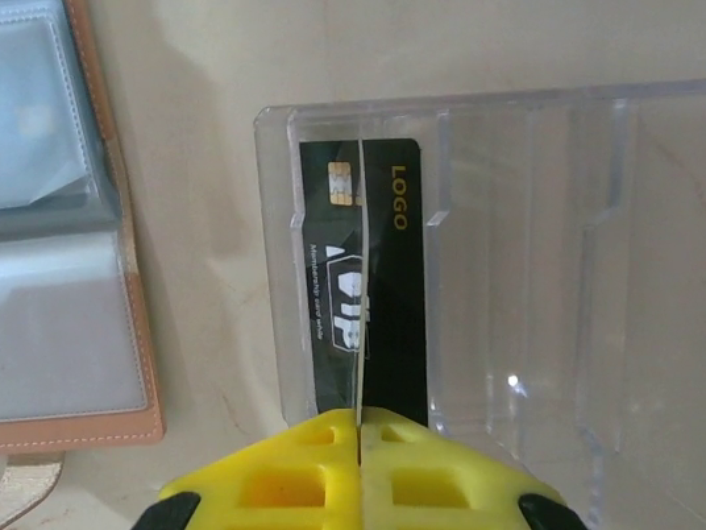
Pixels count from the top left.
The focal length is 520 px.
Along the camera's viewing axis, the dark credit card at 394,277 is 4.8 inches out.
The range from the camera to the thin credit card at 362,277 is 4.9 inches.
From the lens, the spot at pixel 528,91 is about 5.9 inches away.
